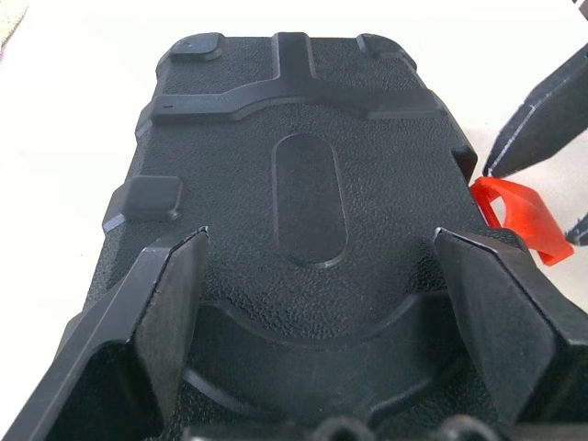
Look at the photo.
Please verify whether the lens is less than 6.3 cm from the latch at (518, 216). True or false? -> False.
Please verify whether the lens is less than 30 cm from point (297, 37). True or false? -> True.
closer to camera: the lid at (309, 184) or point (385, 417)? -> Point (385, 417).
